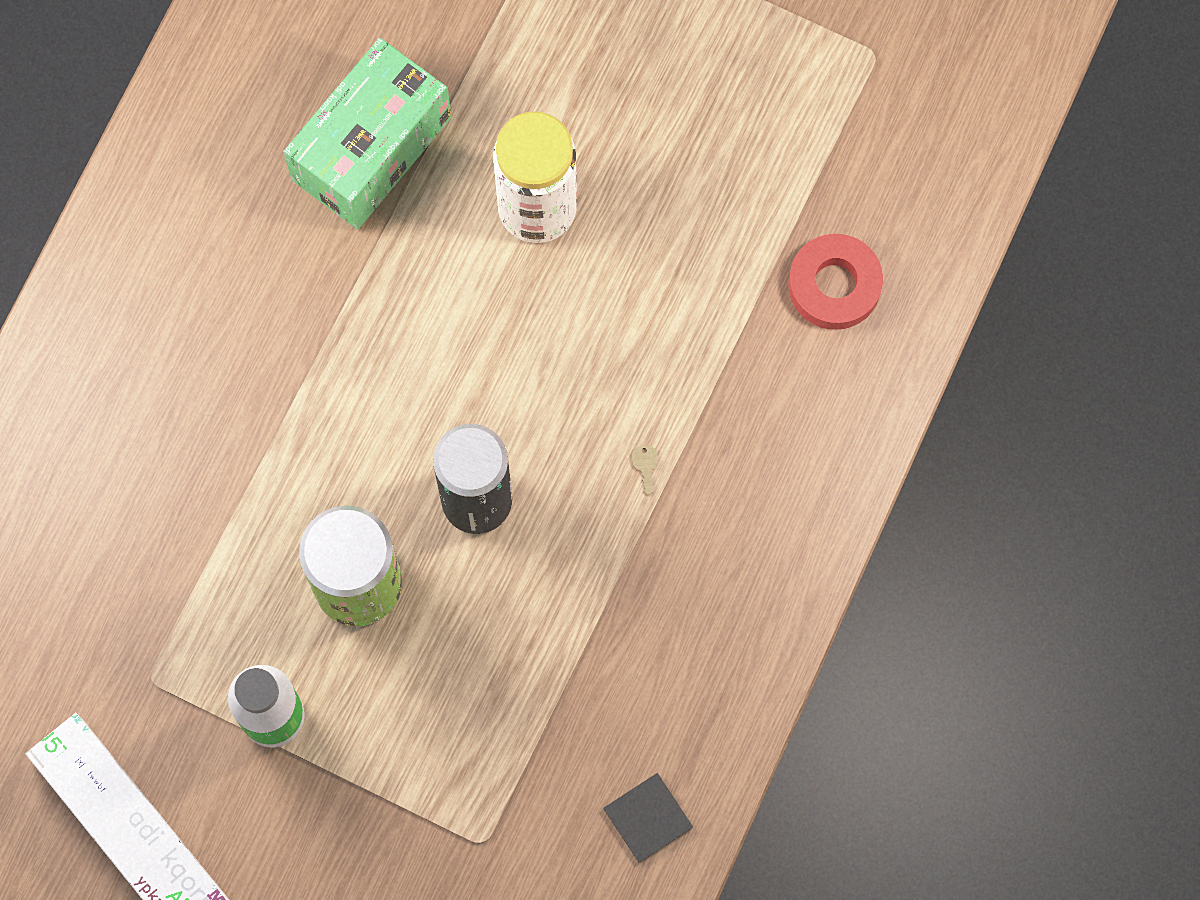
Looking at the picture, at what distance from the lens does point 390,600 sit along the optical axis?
2.280 meters

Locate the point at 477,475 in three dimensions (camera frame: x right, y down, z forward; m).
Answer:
(-0.087, 0.018, 2.200)

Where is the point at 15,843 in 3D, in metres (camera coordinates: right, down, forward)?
(-0.427, 0.287, 2.274)

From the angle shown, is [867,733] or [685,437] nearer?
[685,437]

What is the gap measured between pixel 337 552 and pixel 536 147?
327mm

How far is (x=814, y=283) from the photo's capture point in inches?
92.81

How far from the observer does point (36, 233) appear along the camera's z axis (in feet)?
10.239

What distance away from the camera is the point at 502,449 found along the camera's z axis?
86.85 inches

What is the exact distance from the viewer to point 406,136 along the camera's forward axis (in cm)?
233.0

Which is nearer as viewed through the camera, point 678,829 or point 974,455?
point 678,829

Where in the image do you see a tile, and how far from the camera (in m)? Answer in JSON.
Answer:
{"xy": [648, 817], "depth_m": 2.275}

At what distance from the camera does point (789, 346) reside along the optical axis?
236.5 centimetres

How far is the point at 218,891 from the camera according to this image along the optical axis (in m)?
2.231

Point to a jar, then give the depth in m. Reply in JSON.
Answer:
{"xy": [535, 177], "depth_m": 2.246}

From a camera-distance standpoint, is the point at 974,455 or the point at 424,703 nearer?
the point at 424,703

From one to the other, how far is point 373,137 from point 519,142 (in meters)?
0.135

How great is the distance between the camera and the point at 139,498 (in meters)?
2.336

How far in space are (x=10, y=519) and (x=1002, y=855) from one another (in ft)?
3.608

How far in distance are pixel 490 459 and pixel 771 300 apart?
0.295 metres
